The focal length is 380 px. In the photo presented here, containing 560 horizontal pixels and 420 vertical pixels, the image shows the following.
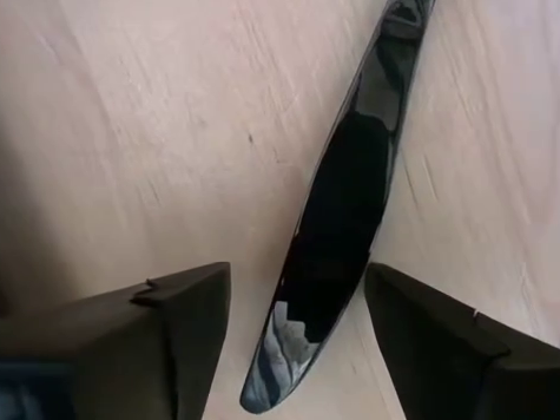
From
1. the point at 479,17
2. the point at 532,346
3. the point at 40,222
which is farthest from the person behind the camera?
the point at 40,222

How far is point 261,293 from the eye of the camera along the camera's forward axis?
0.109 metres

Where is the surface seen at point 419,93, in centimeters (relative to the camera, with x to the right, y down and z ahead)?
(3.4, -2.9, 9.6)

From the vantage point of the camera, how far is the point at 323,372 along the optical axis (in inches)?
4.40

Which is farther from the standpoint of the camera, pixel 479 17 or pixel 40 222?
pixel 40 222

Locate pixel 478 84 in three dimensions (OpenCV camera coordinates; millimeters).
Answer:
(48, -31, 94)

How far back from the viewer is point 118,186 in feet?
0.350

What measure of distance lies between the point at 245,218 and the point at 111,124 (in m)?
0.045

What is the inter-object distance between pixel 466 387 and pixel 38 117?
120mm

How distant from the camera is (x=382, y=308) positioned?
0.094 m

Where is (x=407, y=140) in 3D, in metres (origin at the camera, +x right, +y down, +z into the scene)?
(0.032, -0.018, 0.098)

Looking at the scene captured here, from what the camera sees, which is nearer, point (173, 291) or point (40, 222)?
point (173, 291)

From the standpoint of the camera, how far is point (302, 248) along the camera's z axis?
9.8cm

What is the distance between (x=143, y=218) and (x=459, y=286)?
0.089 metres

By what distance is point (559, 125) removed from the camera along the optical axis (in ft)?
0.309

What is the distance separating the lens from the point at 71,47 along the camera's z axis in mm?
100

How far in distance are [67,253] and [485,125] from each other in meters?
0.120

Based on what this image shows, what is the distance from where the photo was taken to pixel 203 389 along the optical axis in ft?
0.228

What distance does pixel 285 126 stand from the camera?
100mm

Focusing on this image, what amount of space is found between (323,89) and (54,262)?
0.093m

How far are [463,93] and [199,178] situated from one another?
0.232 ft

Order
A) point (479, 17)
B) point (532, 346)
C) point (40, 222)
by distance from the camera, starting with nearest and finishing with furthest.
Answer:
1. point (532, 346)
2. point (479, 17)
3. point (40, 222)
